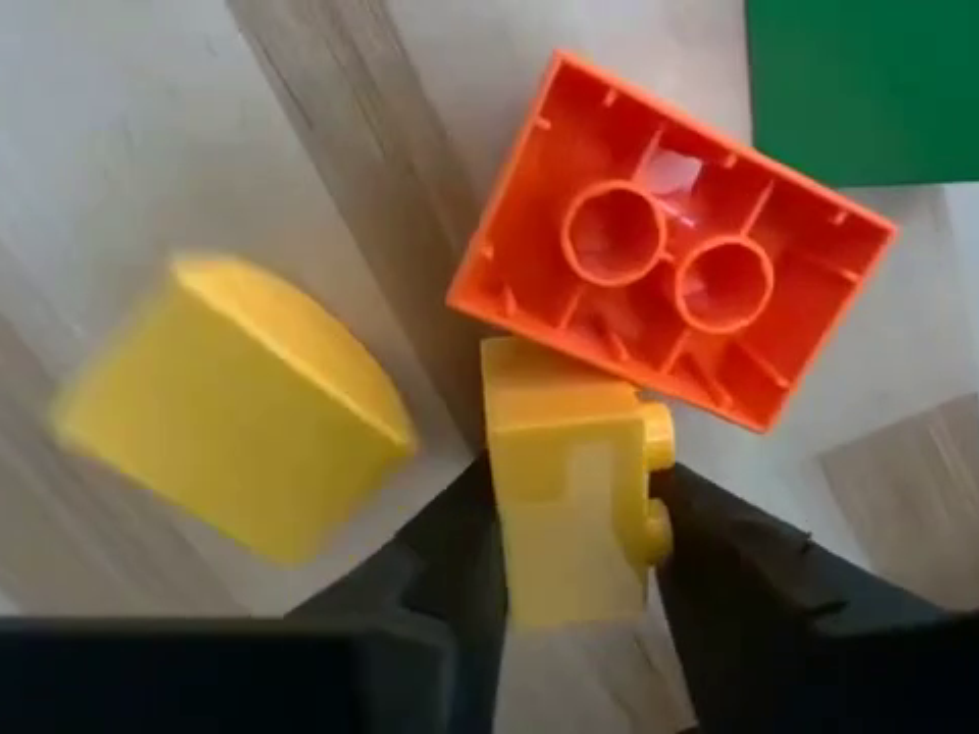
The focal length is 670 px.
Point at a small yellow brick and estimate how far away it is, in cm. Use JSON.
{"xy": [561, 486], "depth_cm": 8.7}
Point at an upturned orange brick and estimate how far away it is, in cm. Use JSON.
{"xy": [670, 243], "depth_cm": 8.6}
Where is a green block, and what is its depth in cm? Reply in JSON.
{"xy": [931, 82], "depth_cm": 8.4}
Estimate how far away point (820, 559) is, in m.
0.071
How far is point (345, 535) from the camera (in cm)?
12.2
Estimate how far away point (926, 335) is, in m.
0.114
